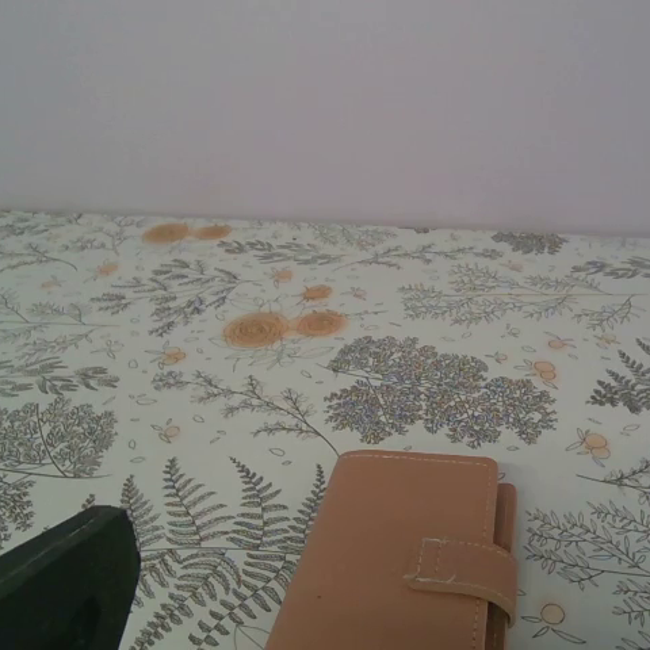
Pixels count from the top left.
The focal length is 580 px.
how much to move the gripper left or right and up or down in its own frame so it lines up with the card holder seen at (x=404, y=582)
0.001 metres to the left and 0.091 metres down.

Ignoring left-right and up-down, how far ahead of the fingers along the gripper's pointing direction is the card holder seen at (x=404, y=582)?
0.070 metres.

